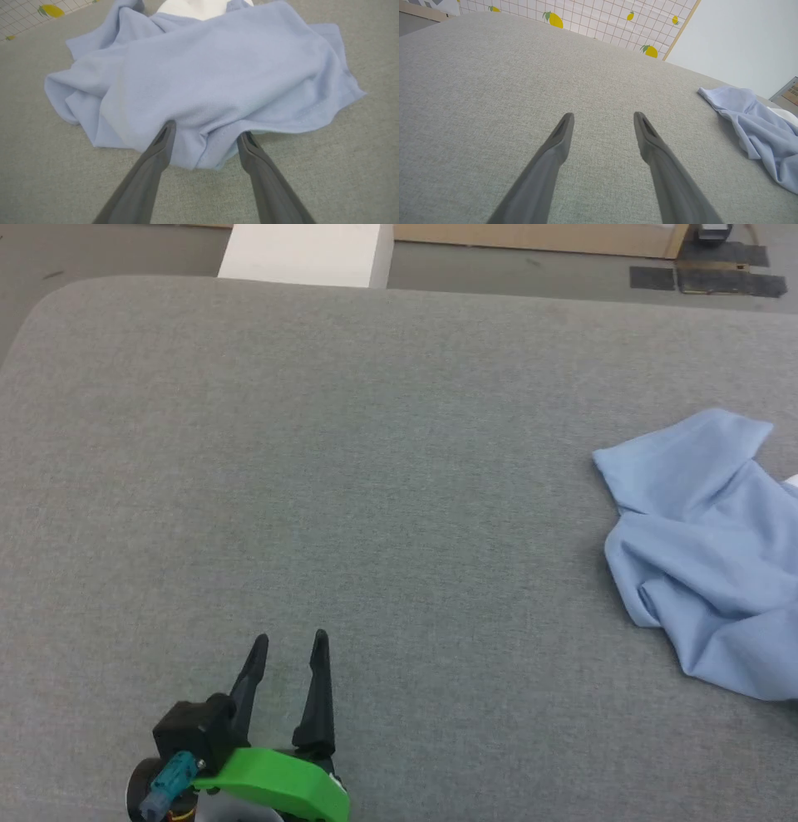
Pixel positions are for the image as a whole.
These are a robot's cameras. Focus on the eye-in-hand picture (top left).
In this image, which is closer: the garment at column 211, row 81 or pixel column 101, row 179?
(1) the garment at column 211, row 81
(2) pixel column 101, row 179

(1) the garment at column 211, row 81

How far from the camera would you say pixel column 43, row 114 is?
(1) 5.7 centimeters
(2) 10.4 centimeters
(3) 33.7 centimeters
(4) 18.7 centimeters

(4) 18.7 centimeters

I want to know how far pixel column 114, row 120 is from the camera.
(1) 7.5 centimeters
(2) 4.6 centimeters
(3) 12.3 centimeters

(3) 12.3 centimeters

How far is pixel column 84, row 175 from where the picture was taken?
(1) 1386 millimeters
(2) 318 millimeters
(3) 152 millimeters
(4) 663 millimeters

(3) 152 millimeters

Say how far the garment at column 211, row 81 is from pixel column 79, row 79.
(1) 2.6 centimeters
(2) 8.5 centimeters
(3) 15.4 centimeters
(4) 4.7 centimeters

(3) 15.4 centimeters

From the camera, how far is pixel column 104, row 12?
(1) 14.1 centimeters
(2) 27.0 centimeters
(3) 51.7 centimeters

(2) 27.0 centimeters

